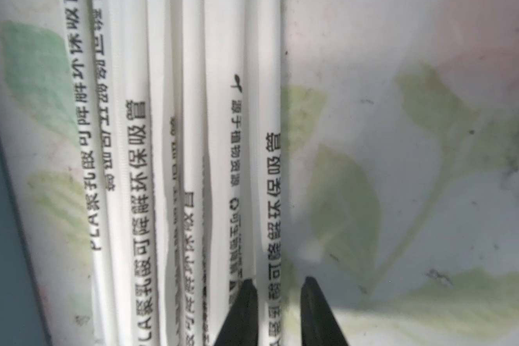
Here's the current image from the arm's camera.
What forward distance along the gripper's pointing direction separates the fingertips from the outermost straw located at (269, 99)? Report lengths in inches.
1.0in or so.

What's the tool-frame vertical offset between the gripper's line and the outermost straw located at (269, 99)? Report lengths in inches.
A correction of 2.3in up.

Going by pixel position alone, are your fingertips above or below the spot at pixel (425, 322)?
The fingertips appear above the spot at pixel (425, 322) in the frame.

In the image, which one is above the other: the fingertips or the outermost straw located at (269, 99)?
In the image, the outermost straw located at (269, 99) is above the fingertips.

